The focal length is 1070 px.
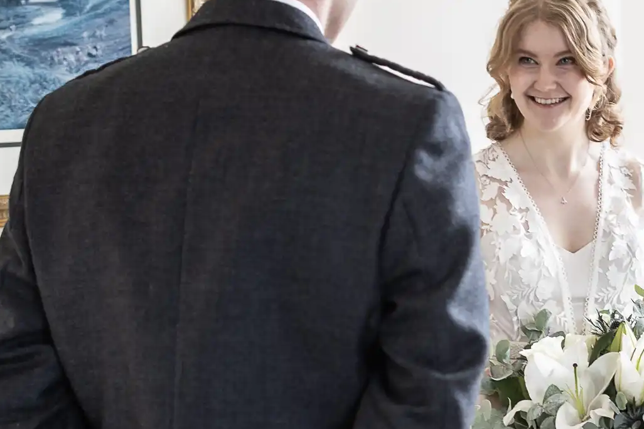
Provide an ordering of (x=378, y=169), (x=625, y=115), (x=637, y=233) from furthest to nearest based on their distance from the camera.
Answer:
(x=625, y=115) → (x=637, y=233) → (x=378, y=169)

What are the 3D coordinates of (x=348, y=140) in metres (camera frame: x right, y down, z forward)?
(0.03, -0.07, 1.05)

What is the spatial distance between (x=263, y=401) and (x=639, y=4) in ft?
6.23

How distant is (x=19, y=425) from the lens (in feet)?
3.96

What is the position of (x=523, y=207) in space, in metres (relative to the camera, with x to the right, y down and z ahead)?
(0.39, -0.01, 2.06)

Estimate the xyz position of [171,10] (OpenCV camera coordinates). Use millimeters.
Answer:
(-310, -425, 2250)

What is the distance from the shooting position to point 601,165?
214cm

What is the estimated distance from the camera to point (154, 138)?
110 cm

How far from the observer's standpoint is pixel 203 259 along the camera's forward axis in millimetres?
1076

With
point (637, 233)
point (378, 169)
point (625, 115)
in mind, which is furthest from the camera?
point (625, 115)

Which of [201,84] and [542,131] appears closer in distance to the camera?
[201,84]

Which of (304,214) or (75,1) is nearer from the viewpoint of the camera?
(304,214)

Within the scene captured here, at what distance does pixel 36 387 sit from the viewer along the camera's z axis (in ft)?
3.96

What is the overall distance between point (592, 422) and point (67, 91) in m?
0.91

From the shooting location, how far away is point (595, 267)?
2016 mm

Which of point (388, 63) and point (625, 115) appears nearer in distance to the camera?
point (388, 63)

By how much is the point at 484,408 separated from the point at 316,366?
77 cm

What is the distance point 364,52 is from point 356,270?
232 mm

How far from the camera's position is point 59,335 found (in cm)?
119

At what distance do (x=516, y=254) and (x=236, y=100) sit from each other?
1047 mm

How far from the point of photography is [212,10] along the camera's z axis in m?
1.11

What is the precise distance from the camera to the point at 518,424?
66.7 inches

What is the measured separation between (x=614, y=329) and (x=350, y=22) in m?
0.96
